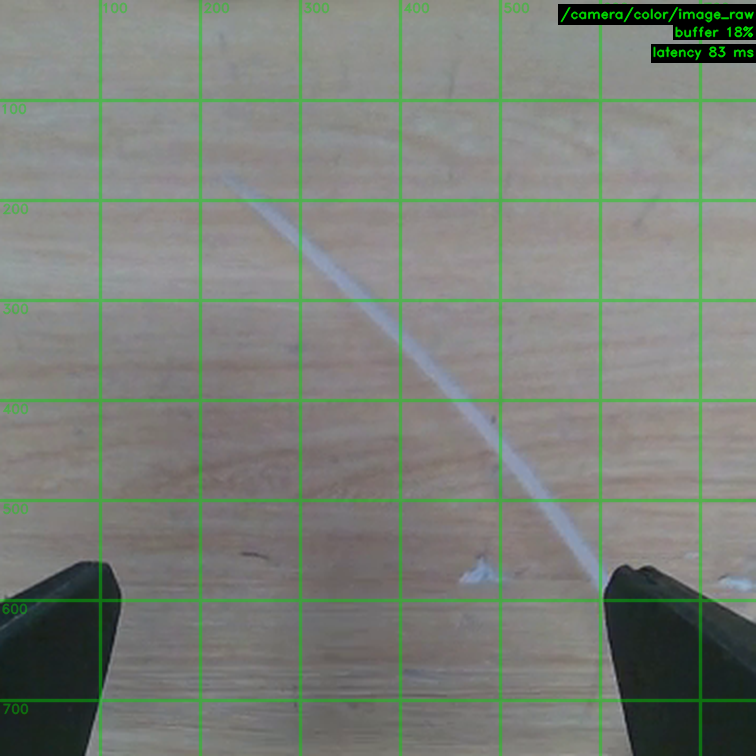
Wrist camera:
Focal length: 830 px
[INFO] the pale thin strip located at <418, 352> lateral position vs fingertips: Right 1.0 inches.
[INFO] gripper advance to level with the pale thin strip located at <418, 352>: 4.1 inches.
